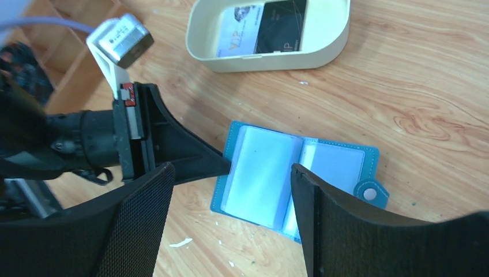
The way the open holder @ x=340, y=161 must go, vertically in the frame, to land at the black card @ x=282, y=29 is up.
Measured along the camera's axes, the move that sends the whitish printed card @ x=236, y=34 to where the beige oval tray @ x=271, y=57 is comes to 4 cm to the right, 5 cm down and 6 cm back.
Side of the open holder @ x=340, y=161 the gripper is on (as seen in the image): left
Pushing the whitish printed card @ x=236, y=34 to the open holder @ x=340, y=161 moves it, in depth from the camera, closer
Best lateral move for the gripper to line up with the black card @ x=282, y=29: right.
